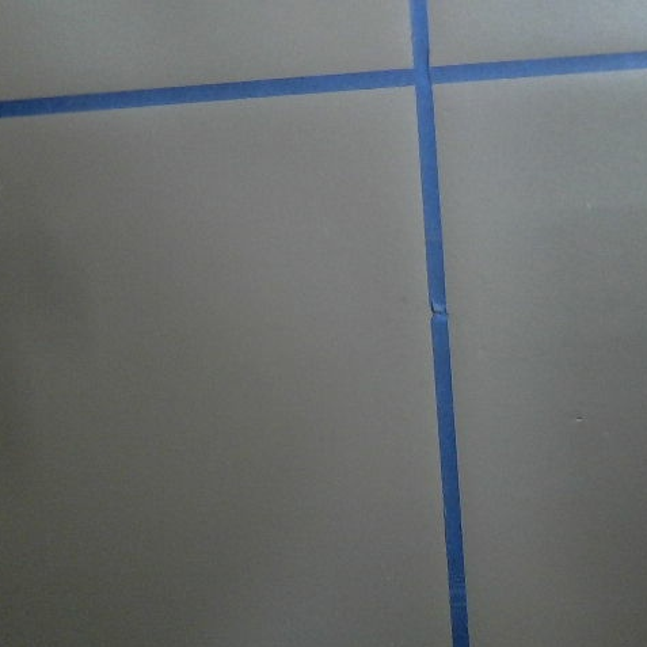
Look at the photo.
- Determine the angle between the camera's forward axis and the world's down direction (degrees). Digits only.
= 4
